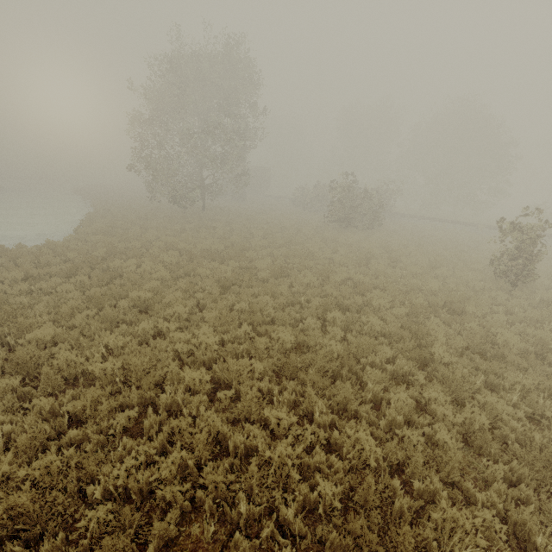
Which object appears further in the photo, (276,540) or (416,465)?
(416,465)

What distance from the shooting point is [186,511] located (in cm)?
377

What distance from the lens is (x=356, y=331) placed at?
8.10 m

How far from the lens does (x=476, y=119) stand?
31.8 m

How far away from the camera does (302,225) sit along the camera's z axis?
2452 cm

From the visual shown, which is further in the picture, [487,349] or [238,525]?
[487,349]

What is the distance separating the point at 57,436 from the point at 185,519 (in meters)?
2.76

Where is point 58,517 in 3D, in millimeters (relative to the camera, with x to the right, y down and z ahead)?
(-2865, 3171, 3631)

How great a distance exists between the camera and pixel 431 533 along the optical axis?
12.1ft

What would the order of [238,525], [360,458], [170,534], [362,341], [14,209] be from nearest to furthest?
[170,534] < [238,525] < [360,458] < [362,341] < [14,209]

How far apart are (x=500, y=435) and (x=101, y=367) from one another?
305 inches

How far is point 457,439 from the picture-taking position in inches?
191

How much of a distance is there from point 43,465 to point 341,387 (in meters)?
4.91

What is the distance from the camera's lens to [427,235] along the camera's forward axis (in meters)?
22.5

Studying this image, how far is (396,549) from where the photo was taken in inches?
121

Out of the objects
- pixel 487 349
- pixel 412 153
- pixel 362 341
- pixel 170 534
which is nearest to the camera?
pixel 170 534

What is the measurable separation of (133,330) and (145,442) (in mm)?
3538

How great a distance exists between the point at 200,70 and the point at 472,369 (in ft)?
80.6

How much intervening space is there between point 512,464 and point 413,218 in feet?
97.7

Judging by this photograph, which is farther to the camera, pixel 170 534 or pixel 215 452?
pixel 215 452

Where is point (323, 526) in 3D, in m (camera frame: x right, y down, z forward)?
(0.62, 3.23, 3.55)

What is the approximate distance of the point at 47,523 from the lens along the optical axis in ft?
11.7

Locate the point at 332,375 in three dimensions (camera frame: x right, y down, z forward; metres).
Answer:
(1.31, 2.31, 6.40)
